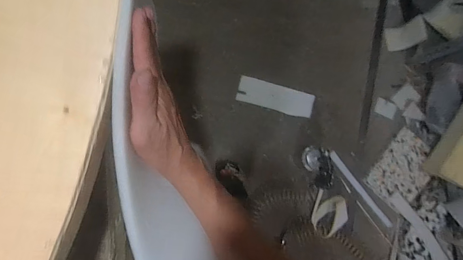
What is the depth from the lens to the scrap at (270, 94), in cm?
113.9
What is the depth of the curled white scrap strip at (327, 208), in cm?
113.2
